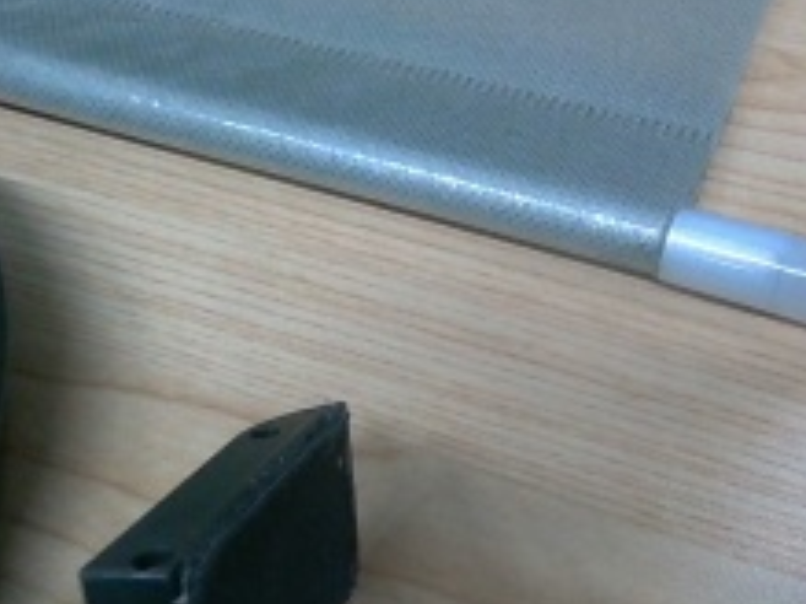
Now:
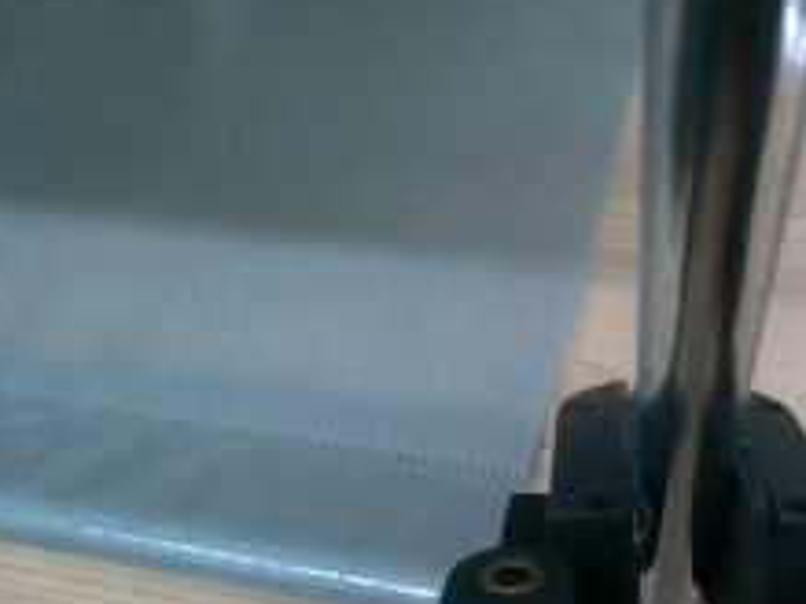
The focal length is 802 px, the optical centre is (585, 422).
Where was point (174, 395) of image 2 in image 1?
[329, 25]
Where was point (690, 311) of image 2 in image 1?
moved
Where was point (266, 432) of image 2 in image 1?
[430, 69]
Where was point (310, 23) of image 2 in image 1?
out of view
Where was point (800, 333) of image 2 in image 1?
out of view
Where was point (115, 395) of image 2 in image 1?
[265, 18]
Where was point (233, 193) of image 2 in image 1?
out of view
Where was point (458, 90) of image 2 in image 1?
out of view
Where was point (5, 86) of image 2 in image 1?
out of view
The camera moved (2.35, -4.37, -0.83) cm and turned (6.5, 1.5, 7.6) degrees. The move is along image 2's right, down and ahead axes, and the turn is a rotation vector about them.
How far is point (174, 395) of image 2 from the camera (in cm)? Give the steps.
Same point in image 1: (329, 25)
Lens distortion: small
With the camera's turn undone = (329, 25) rotated by (-6.5, -1.5, -7.6) degrees = (275, 166)
Shift in y = 166 - 395 = -229 px
Pixels from centre = 166 - 422 = -256 px
Depth = (focal length * move down - pixels from centre * move ahead) / shift = (802 * (-4.37) - (-256) * (-0.83)) / (-229) = (-3504.74 - 212.48) / (-229) = -3717.22 / (-229) = 16.2 cm
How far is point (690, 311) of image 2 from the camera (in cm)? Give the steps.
Same point in image 1: it moved, so can't triangulate
Depth ~ 6.8 cm
